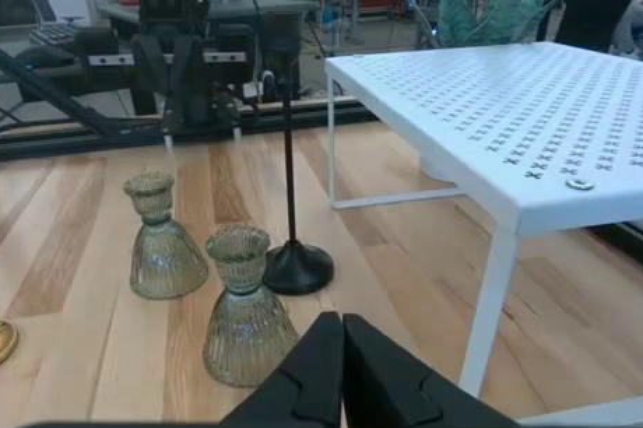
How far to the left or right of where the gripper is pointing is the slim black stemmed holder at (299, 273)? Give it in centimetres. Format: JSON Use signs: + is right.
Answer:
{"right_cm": -1.0}
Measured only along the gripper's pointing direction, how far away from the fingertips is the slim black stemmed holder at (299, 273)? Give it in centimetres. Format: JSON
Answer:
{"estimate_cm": 25.5}
